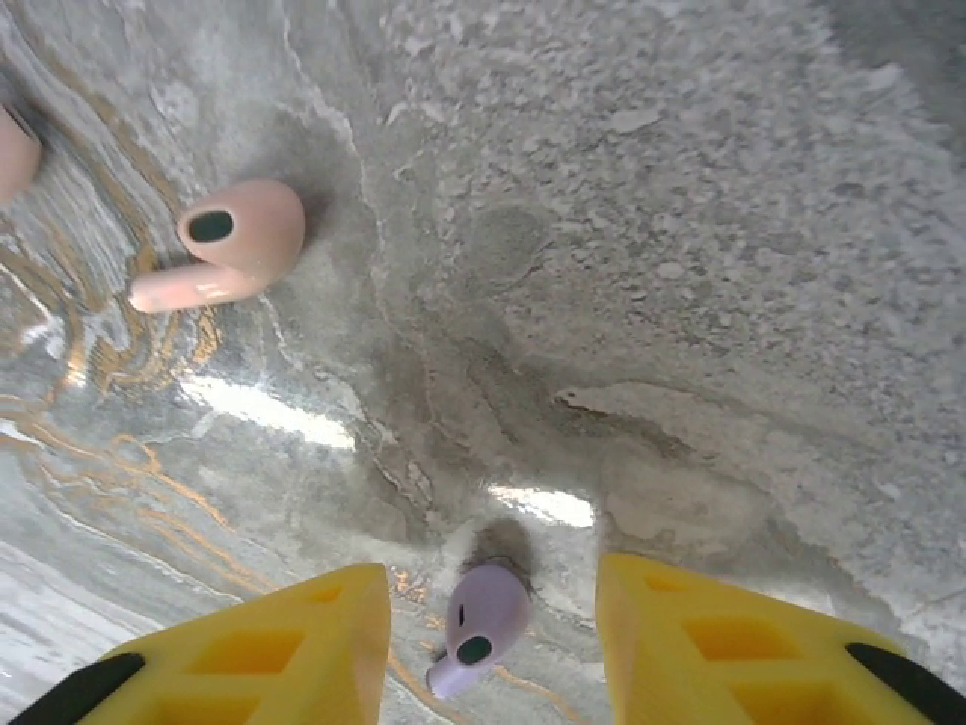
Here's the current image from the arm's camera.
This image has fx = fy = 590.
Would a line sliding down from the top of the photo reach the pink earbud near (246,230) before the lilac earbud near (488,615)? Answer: yes
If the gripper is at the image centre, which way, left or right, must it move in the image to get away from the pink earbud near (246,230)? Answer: right
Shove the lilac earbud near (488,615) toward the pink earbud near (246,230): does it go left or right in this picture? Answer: left
